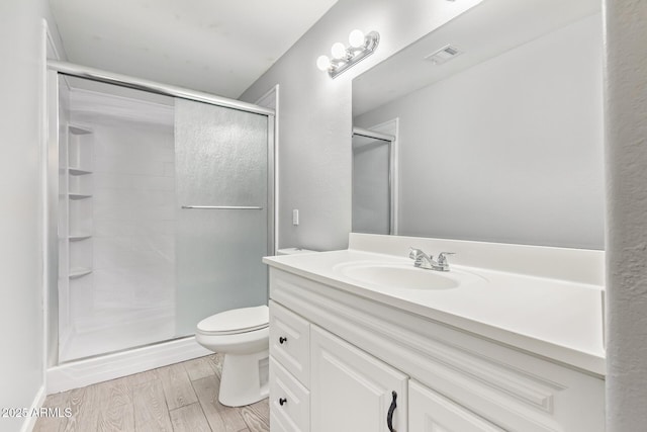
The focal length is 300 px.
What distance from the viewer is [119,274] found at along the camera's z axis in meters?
2.68

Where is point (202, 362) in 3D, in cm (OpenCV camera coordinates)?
(-85, 103, 209)

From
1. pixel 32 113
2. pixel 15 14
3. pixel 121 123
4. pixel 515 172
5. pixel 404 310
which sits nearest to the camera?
pixel 404 310

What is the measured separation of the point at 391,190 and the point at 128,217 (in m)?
2.48

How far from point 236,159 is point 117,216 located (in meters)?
1.31

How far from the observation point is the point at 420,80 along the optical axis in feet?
4.27

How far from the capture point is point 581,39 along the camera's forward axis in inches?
33.8

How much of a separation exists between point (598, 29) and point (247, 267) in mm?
2302

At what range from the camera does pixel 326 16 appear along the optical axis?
1814 mm

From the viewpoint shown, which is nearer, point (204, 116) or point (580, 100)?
point (580, 100)

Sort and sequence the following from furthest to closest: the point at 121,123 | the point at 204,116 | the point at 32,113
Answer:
the point at 121,123, the point at 204,116, the point at 32,113

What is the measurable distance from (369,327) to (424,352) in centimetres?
17

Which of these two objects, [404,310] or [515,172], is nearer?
[404,310]

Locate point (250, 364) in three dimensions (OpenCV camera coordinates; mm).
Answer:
(-410, 831, 1658)

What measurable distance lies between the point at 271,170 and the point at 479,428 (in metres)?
2.13

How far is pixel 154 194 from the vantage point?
9.36 ft

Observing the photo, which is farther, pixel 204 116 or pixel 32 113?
pixel 204 116

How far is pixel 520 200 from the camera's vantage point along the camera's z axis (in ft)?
3.25

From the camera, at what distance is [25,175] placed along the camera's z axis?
135cm

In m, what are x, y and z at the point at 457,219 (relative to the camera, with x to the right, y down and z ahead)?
(0.53, 0.01, 1.17)

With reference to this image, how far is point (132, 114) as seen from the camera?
276cm

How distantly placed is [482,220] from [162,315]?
276 centimetres

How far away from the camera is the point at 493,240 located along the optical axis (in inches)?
41.4
